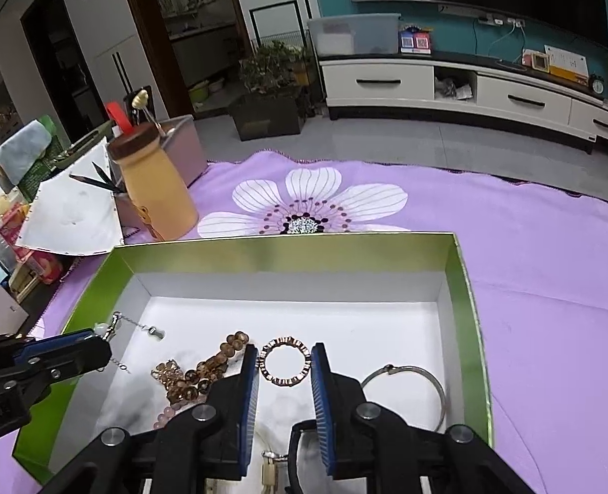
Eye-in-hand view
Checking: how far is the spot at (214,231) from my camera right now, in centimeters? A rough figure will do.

35 cm

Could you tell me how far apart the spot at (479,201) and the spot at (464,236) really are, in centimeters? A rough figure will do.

7 cm

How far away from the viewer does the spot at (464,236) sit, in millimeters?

277 mm

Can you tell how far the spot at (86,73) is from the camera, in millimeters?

2003 mm

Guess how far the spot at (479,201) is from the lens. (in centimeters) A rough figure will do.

31 cm

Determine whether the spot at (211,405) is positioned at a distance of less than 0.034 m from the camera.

No

